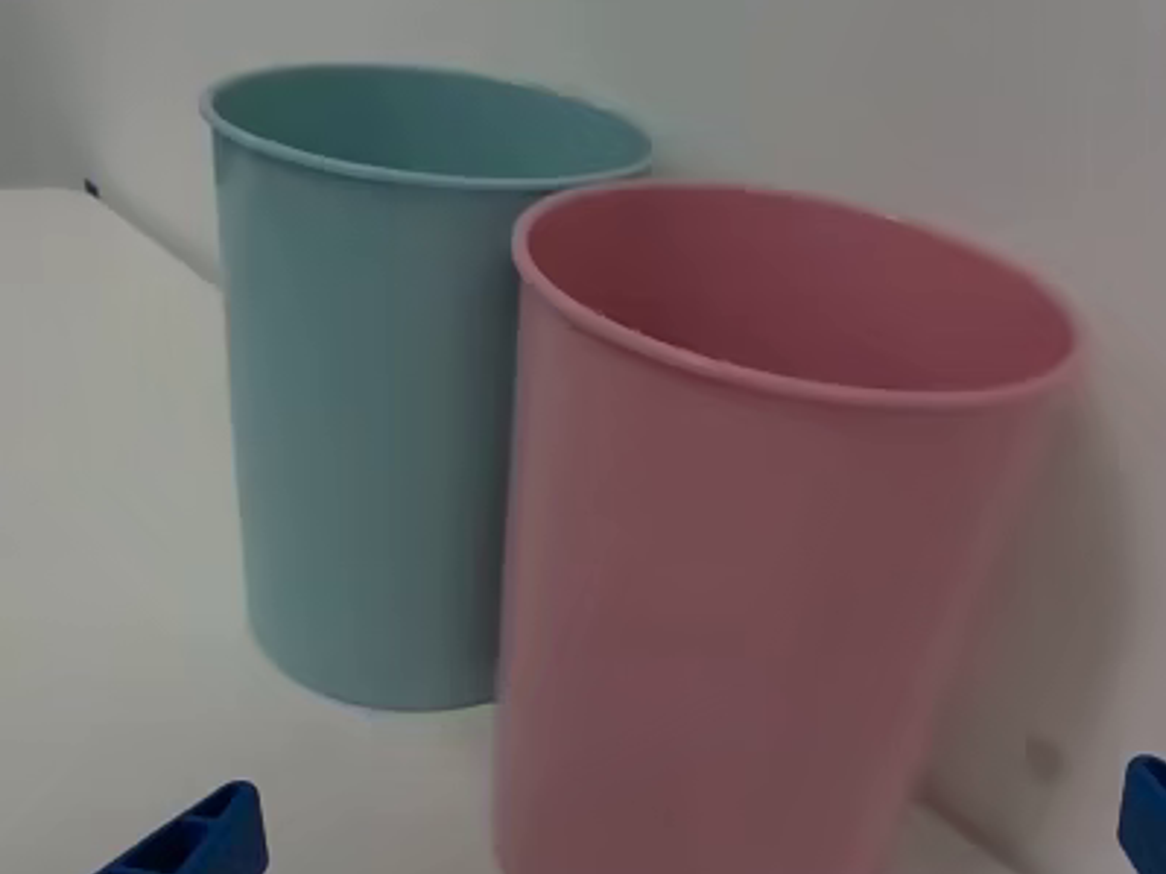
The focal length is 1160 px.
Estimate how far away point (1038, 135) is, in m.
0.36
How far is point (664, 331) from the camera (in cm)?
40.1
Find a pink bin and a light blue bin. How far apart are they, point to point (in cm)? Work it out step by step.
Pink bin: pixel (755, 518), depth ≈ 28.3 cm
Light blue bin: pixel (363, 258), depth ≈ 36.7 cm
Difference across the image ≈ 14.4 cm
Depth difference = 36.7 − 28.3 = 8.4 cm
Straight-line distance = √(difference across the image² + depth difference²) = √(14.4² + 8.4²) = 16.7 cm
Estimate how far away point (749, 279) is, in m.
0.40
